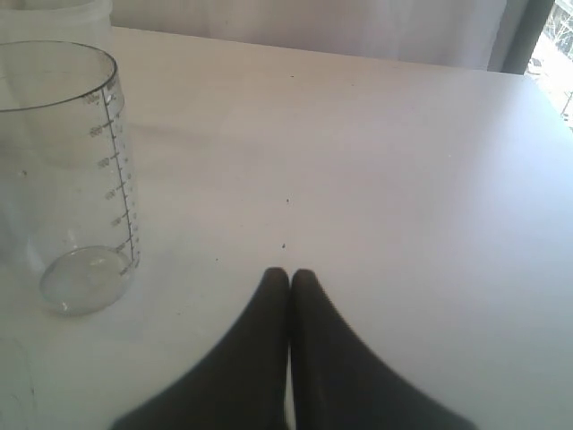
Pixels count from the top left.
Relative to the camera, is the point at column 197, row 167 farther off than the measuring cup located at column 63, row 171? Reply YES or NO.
YES

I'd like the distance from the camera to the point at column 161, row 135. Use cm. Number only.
42.7

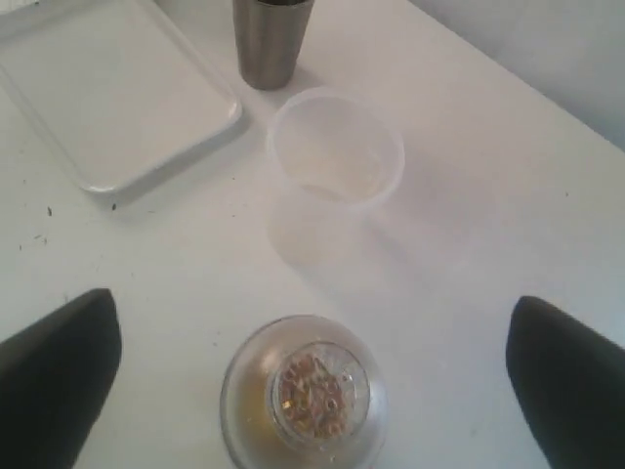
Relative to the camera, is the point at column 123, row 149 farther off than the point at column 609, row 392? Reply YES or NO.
YES

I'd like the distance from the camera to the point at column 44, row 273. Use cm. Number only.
40.3

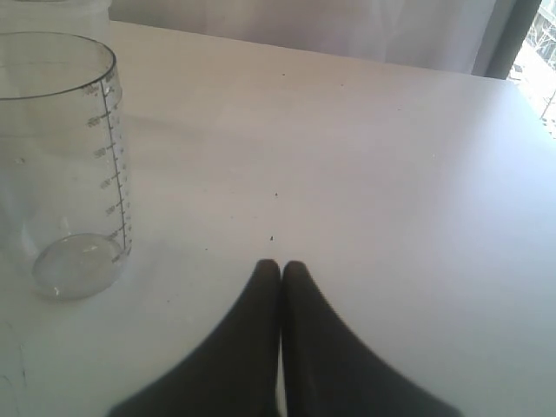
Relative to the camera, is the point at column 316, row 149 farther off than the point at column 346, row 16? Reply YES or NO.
NO

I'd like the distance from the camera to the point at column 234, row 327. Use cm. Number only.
8.3

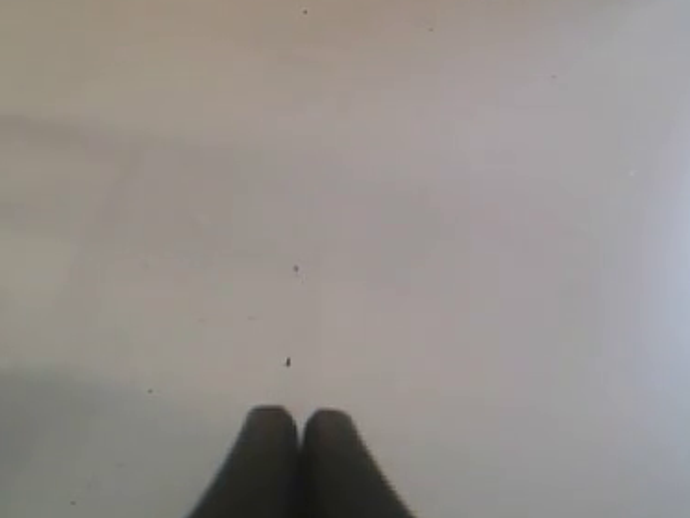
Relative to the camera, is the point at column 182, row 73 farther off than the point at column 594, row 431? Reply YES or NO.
YES

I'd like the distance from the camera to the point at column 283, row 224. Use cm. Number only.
41.7

